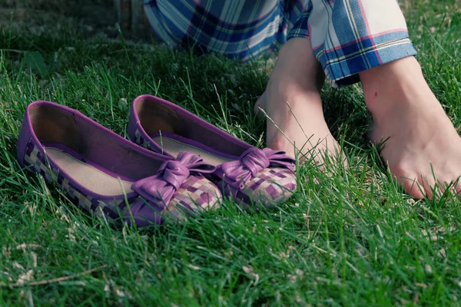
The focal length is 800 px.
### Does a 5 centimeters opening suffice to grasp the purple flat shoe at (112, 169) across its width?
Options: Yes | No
No

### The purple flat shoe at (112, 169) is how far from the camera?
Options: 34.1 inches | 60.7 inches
34.1 inches

